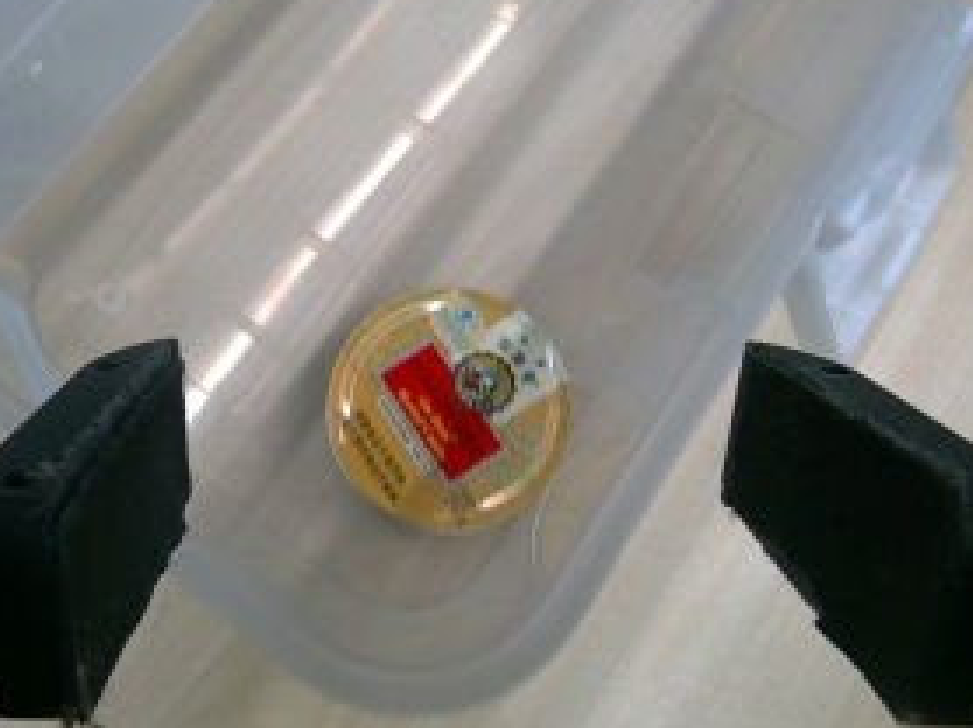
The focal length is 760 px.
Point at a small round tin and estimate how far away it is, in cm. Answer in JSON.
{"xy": [449, 404], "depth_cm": 21.7}
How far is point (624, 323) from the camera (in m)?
0.249
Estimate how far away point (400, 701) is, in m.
0.219
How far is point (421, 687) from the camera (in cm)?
22.0
